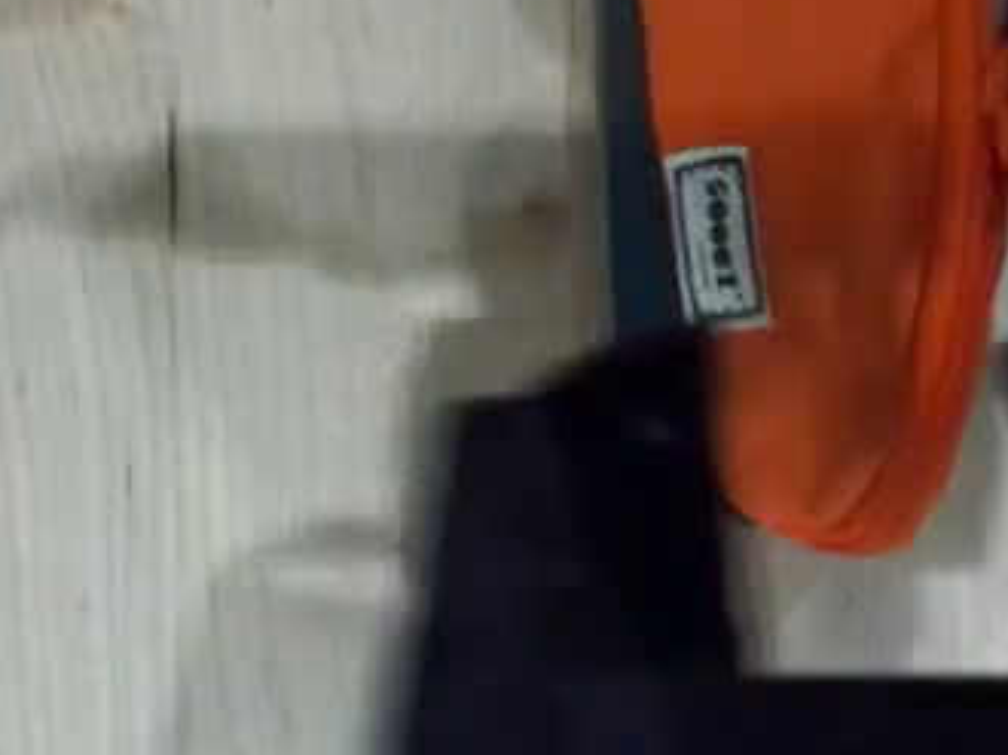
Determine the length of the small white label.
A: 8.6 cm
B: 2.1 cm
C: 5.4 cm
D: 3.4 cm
D
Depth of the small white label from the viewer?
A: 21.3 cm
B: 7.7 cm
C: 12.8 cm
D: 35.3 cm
A
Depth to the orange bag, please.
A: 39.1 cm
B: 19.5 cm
B
